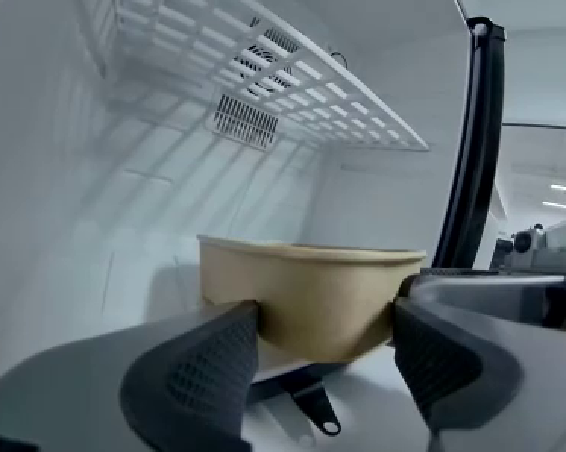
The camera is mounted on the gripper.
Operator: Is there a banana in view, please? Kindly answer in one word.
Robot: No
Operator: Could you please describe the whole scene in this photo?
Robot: A gripper with dark, textured pads is holding a tan, open-topped container inside what looks like a white refrigerator or freezer. A white wire rack is above it, with vents on the back wall. To the right, a dark seal edges the opening, and part of a bright room can be seen beyond it.
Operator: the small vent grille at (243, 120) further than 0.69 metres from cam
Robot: no
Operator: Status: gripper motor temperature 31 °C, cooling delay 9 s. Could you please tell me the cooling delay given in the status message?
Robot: The cooling delay is 9 s.
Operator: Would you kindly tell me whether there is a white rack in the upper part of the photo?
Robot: Yes, there is a white rack in the upper part of the photo.
